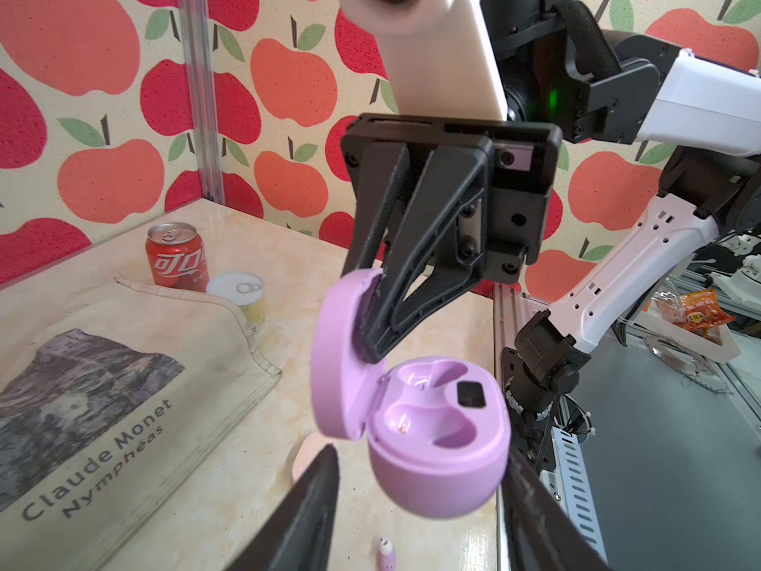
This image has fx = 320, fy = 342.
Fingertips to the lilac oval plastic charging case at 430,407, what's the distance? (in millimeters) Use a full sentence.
The lilac oval plastic charging case at 430,407 lies roughly 16 millimeters from the fingertips.
